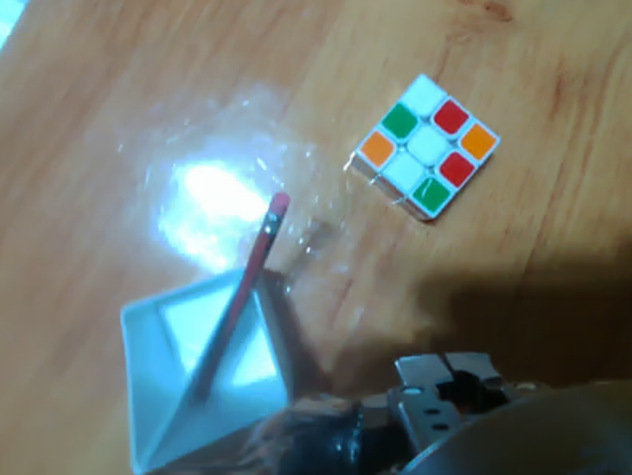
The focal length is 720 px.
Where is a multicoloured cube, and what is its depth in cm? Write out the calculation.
Location: (429, 145)
Opposite edges: (385, 116), (464, 184)
Span in the image = √((464 - 385)² + (184 - 116)²) = 104 px
Actual span ≈ 5.4 cm
Distance = focal length × actual span / span in the image = 720 × 5.4 / 104 = 37.4 cm
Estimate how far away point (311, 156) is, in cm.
43.2
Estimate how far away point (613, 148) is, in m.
0.434
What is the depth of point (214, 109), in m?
0.432
